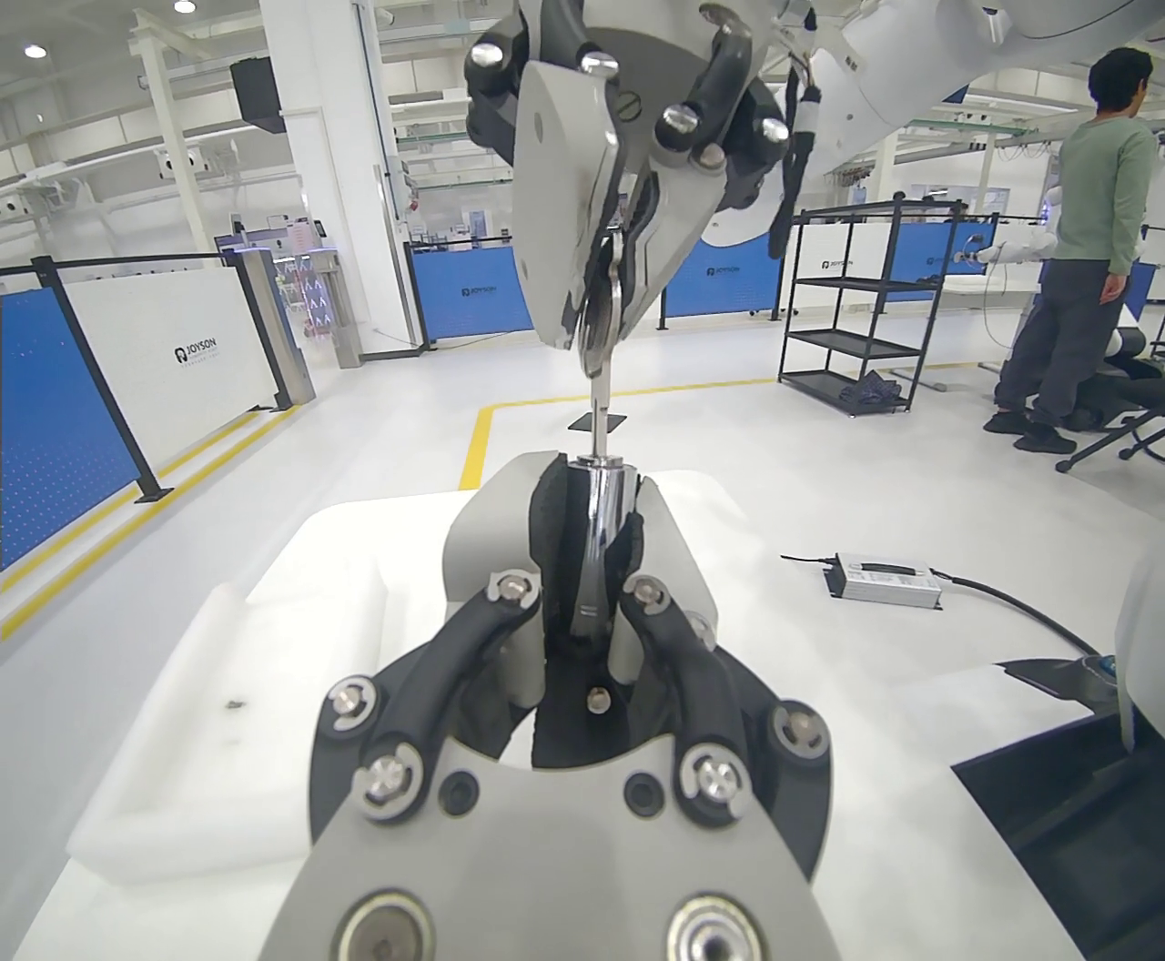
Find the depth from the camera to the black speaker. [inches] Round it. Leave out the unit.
141
